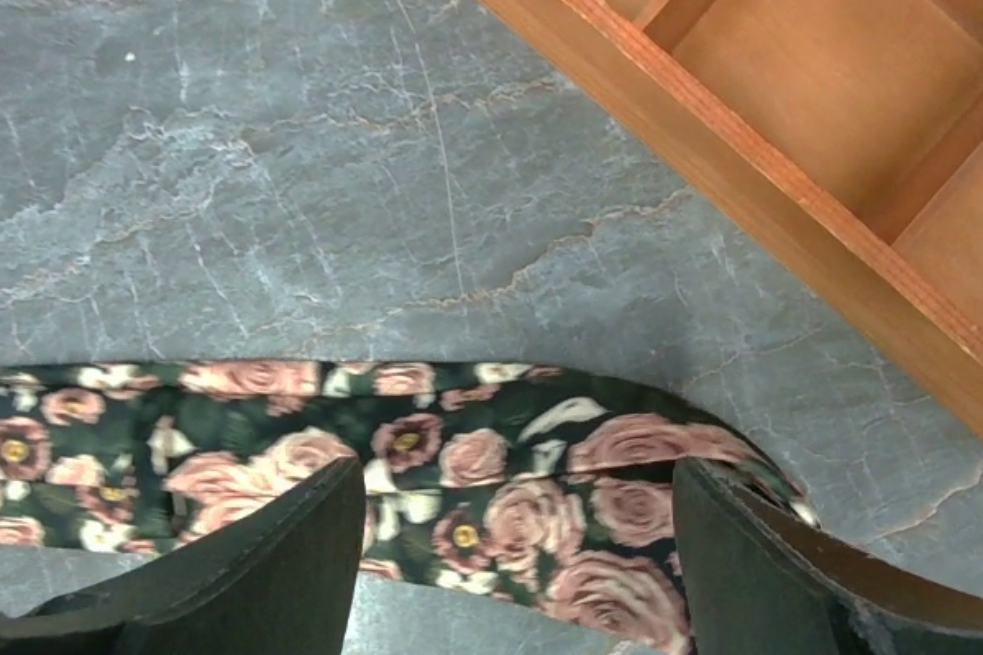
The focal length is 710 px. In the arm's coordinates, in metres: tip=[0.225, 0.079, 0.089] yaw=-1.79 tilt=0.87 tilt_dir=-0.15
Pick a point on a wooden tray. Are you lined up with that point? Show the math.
Wooden tray: pixel (955, 146)
Spot straight below the gripper: (539, 441)
Offset right in the picture ≈ 0.114 m
Offset up in the picture ≈ 0.082 m
Picture right, in the arm's axes = (cos(yaw), sin(yaw)) = (cos(-1.79), sin(-1.79)) = (-0.217, -0.976)
Picture up, in the arm's axes = (-sin(yaw), cos(yaw)) = (0.976, -0.217)
Move = offset right * picture right + offset up * picture up = 0.114 * (-0.217, -0.976) + 0.082 * (0.976, -0.217) = (0.055, -0.129) m
New position = tip + move = (0.225, 0.079) + (0.055, -0.129) = (0.280, -0.050) m
Distance to move = sqrt(0.055^2 + (-0.129)^2) = 0.140 m
Lined up (within 0.02 m)? 0.140 >= 0.02, so no
